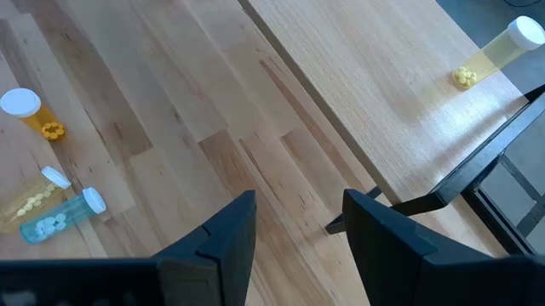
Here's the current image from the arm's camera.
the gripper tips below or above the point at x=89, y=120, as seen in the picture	below
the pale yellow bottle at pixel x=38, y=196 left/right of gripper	left
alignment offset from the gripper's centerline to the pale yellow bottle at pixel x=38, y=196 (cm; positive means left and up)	(+24.8, -7.9)
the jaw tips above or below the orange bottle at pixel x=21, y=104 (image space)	below
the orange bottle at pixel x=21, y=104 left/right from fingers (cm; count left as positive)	+23.5
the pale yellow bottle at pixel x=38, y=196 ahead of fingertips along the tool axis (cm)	14.1
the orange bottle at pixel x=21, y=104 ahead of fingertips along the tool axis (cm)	14.2
